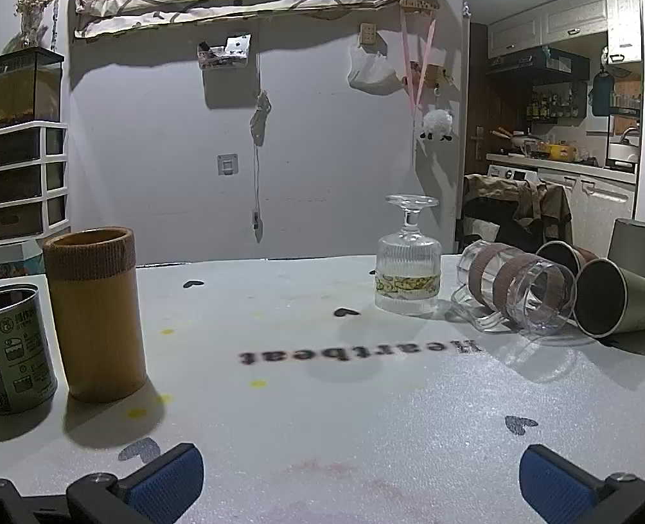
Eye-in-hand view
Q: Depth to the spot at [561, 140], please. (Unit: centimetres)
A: The camera is separated from the spot at [561, 140] by 302.4cm.
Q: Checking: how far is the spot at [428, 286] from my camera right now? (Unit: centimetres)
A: The spot at [428, 286] lies at roughly 49.8cm from the camera.
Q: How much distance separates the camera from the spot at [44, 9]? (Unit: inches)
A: Looking through the camera, the spot at [44, 9] is about 40.0in away.
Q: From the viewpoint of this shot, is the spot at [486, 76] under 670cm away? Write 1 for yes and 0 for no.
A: 1
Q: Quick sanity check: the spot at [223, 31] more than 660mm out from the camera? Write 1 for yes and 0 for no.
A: 1
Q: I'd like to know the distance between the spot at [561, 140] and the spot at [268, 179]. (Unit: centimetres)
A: The segment joining the spot at [561, 140] and the spot at [268, 179] has a length of 259.3cm.
